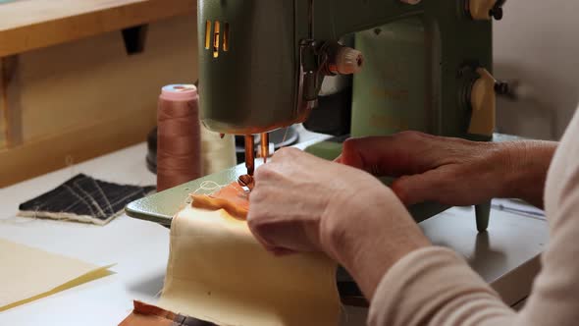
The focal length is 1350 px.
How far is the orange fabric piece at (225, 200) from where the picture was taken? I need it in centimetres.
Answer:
The camera is 126.7 centimetres from the orange fabric piece at (225, 200).
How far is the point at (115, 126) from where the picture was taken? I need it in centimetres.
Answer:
The camera is 185.6 centimetres from the point at (115, 126).
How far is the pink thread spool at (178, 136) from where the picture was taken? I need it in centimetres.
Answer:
The camera is 151.2 centimetres from the pink thread spool at (178, 136).
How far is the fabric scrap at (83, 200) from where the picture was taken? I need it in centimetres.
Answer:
The camera is 156.7 centimetres from the fabric scrap at (83, 200).
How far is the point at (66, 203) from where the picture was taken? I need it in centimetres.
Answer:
The camera is 155.4 centimetres from the point at (66, 203).
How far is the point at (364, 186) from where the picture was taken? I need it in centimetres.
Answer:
The camera is 106.8 centimetres from the point at (364, 186).
